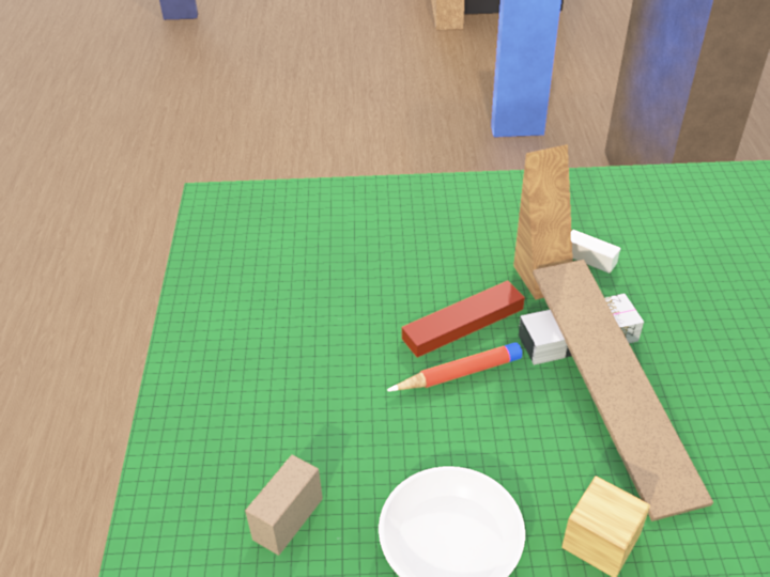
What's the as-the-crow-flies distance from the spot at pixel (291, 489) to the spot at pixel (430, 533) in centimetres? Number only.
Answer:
10.9
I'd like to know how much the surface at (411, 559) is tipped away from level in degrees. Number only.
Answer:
1
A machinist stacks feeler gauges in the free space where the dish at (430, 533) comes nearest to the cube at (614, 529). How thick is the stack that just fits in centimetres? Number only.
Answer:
2.9
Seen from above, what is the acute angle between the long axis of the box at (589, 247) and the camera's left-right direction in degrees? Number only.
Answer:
35
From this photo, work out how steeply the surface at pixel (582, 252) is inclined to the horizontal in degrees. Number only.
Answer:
89
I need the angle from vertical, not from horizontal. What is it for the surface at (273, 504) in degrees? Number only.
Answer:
90
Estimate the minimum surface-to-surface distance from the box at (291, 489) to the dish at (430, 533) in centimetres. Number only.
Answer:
5.2
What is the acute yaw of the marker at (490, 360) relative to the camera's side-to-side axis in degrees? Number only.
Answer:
20
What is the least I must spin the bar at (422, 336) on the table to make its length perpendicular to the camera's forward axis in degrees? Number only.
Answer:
30
